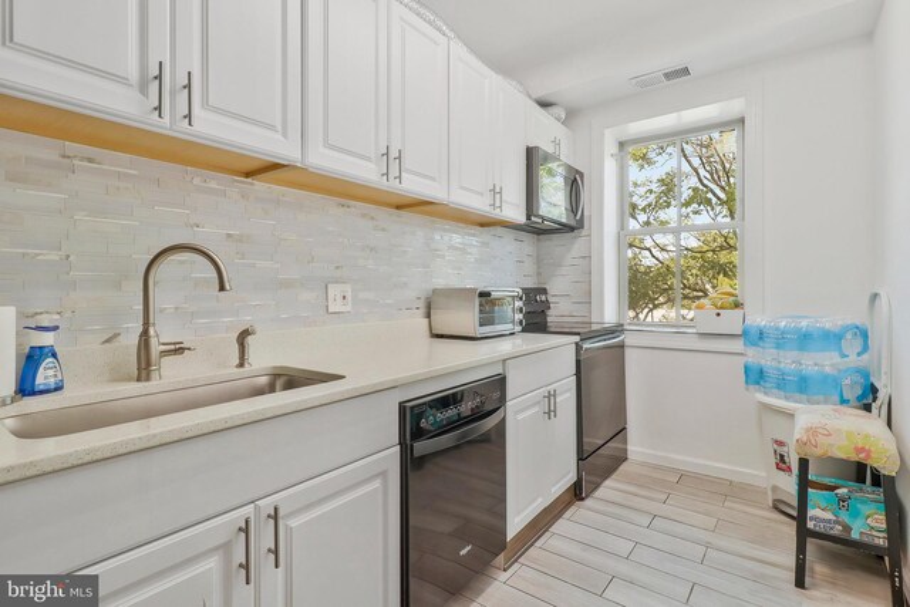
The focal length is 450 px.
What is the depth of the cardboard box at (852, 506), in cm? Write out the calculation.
Edge pixels: (807, 502), (885, 517)
True size ≈ 31.2 cm
Apparent size = sqrt((885 - 807)^2 + (517 - 502)^2) = 79 px
Depth = focal length * true size / apparent size = 450 * 31.2 / 79 = 177.7 cm
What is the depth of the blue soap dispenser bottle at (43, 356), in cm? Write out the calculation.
Edge pixels: (42, 324), (41, 395)
True size ≈ 17.0 cm
Apparent size = sqrt((42 - 41)^2 + (395 - 324)^2) = 71 px
Depth = focal length * true size / apparent size = 450 * 17.0 / 71 = 107.7 cm
